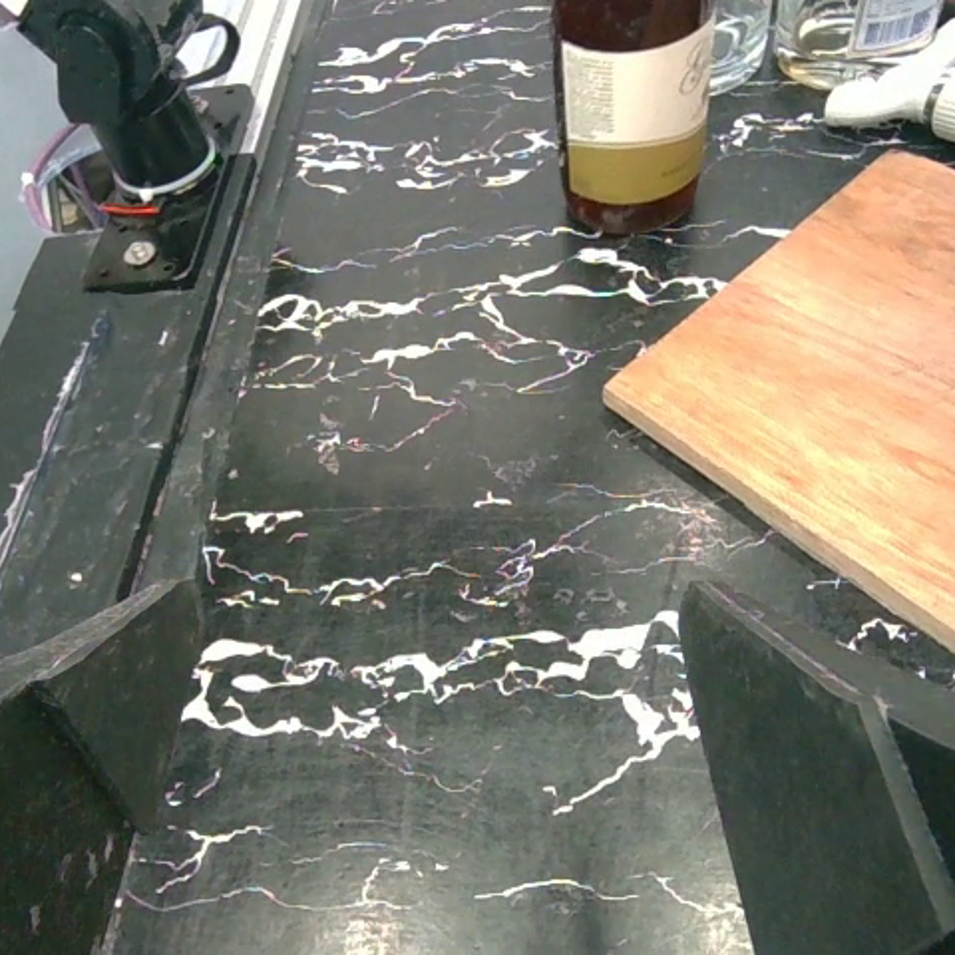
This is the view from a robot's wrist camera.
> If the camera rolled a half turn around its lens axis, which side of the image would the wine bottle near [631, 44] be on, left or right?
left
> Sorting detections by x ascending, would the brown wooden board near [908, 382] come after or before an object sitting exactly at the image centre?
after
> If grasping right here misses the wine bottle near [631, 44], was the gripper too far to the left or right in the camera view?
left
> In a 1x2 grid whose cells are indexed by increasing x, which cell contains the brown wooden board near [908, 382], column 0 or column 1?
column 1
